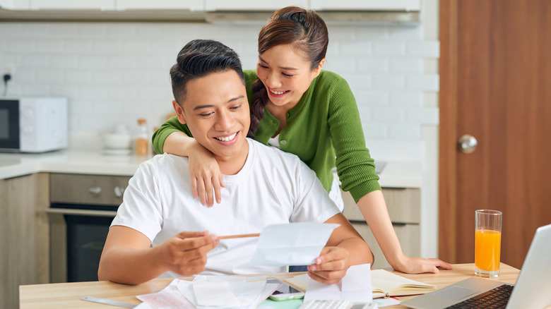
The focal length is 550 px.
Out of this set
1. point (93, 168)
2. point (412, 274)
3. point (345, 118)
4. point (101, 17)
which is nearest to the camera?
point (412, 274)

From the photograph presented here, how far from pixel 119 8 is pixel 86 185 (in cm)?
95

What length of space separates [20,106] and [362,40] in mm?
1886

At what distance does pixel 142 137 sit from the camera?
3.13 meters

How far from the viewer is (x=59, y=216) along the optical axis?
2768 millimetres

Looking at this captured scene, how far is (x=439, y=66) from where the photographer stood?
2943 millimetres

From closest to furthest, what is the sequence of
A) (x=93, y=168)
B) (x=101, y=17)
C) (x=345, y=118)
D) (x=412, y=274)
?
(x=412, y=274)
(x=345, y=118)
(x=93, y=168)
(x=101, y=17)

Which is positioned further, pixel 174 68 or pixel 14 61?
pixel 14 61

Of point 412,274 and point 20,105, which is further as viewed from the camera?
point 20,105

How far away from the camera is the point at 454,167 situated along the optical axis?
303cm

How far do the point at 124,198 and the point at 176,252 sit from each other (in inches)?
15.3

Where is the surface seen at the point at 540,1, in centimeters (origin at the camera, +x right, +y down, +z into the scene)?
(137, -79, 286)

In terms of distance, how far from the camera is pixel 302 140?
176 cm

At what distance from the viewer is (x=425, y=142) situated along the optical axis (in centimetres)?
300

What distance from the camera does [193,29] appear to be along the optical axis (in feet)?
10.4

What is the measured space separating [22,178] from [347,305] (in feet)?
6.84

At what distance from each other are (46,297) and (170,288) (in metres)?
0.26

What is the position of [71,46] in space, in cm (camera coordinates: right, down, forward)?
(-122, -65, 329)

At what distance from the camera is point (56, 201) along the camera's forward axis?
9.05 ft

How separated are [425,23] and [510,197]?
104cm

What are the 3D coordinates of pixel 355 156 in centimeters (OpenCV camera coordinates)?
(23, 1, 157)

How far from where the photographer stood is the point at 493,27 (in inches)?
115

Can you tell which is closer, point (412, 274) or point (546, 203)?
point (412, 274)
